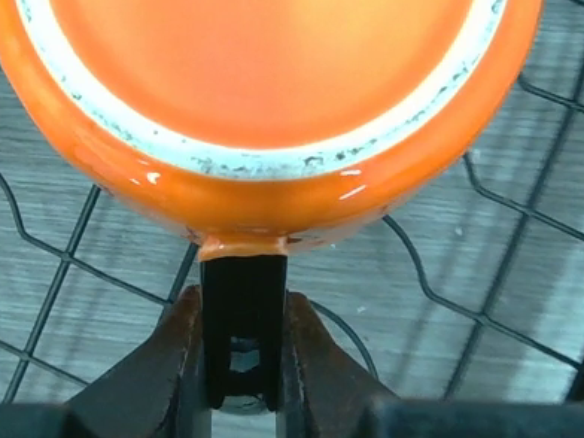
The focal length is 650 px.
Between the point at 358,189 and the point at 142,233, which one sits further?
the point at 142,233

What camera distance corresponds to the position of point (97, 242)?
205 mm

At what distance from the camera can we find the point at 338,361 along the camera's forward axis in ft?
0.33

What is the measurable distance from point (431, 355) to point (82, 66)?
0.17 metres

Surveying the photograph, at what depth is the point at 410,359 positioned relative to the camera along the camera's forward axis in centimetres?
22.1

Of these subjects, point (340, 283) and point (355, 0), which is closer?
point (355, 0)

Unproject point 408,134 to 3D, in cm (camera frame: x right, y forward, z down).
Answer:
(1.7, 9.4, -1.2)

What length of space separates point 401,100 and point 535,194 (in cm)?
14.1

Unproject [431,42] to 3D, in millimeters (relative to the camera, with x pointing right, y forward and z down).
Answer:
(20, 95, -25)

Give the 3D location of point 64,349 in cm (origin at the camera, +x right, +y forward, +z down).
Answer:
(-7.4, 20.4, 4.2)

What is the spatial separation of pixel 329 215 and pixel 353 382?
2.5cm

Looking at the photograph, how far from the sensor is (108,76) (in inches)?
3.63

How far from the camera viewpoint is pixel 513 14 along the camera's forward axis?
95 mm

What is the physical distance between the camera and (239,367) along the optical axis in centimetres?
9.8

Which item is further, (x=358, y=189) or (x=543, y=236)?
(x=543, y=236)

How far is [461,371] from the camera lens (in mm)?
217

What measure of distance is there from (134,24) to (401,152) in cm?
4.4

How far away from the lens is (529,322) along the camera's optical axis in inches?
8.65

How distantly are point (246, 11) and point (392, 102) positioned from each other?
25 mm

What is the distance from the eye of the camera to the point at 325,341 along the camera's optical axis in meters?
0.10

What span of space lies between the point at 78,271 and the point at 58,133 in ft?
0.39
